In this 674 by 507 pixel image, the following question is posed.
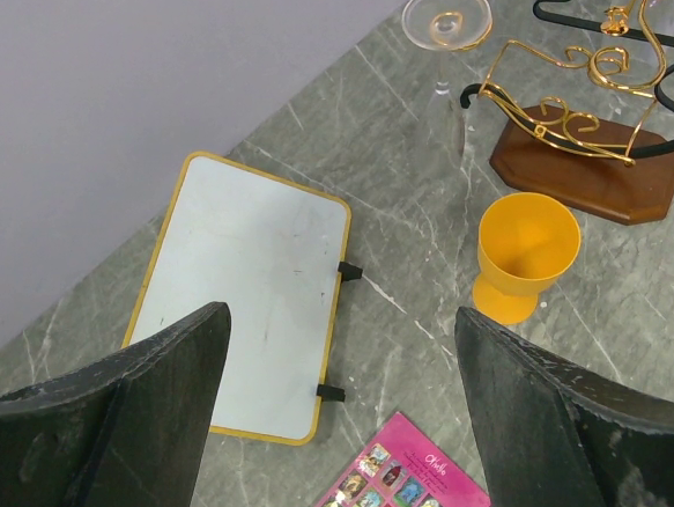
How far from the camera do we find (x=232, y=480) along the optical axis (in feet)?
1.653

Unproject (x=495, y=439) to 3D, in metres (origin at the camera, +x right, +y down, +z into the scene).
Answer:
(0.037, 0.044, 0.105)

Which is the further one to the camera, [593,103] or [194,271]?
[593,103]

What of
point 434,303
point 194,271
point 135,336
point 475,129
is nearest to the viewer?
point 135,336

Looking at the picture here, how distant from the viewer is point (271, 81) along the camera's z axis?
26.51 inches

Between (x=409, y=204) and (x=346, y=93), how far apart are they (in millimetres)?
224

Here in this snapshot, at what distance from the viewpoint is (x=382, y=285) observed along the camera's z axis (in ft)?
1.854

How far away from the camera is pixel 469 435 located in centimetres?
47.7

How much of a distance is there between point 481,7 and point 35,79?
17.03 inches

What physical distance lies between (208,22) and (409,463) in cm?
55.6

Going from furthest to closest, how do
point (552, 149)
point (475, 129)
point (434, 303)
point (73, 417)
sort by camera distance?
1. point (475, 129)
2. point (552, 149)
3. point (434, 303)
4. point (73, 417)

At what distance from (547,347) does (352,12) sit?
556mm

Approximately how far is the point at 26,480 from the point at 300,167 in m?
0.624

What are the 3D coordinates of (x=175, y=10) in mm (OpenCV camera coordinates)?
(-182, -273, 512)

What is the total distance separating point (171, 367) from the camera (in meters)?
0.101

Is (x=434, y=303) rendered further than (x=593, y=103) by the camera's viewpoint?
No

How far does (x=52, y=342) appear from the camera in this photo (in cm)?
62.2

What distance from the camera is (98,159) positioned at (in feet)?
1.847

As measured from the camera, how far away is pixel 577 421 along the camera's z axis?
0.224 feet

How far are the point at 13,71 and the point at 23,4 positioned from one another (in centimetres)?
6.4

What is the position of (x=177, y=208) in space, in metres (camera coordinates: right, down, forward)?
(-0.176, -0.049, 0.503)

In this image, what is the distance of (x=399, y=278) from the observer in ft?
1.852

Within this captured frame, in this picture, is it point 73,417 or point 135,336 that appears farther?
point 135,336
